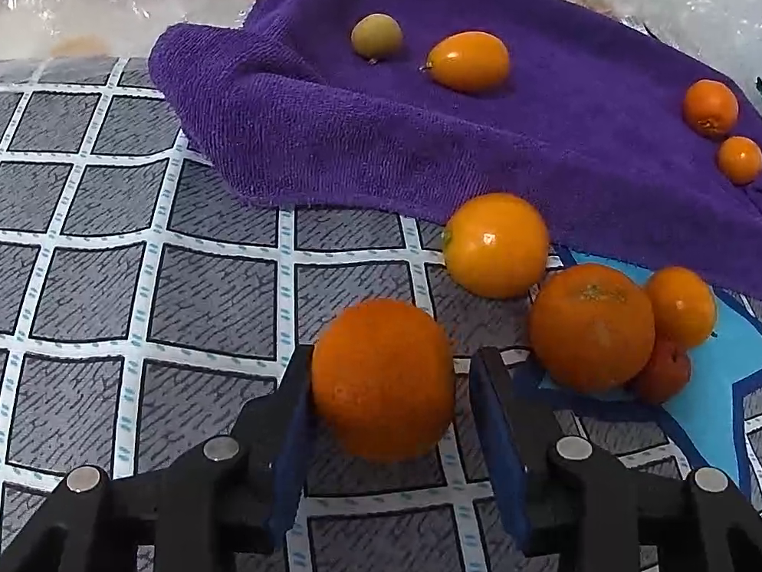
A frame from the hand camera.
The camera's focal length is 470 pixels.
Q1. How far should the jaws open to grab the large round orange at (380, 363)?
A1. It measures about 3.2 centimetres.

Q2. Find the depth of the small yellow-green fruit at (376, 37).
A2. It's about 21.8 centimetres away.

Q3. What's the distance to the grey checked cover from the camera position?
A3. 11.5 centimetres, roughly.

